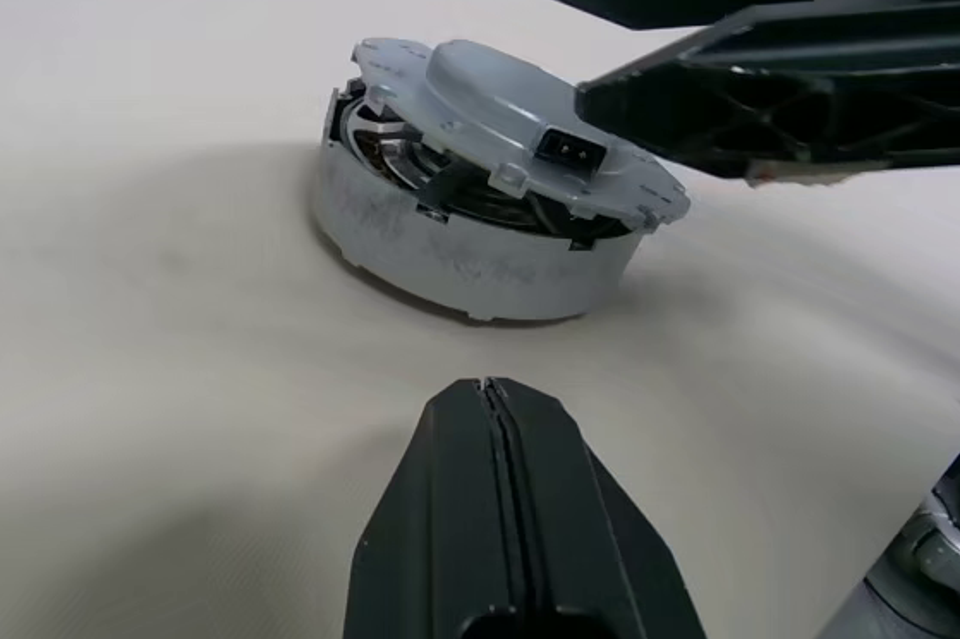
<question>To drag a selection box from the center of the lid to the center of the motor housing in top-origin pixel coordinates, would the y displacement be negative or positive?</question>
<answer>Positive</answer>
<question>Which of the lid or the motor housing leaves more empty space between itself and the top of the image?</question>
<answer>The motor housing</answer>
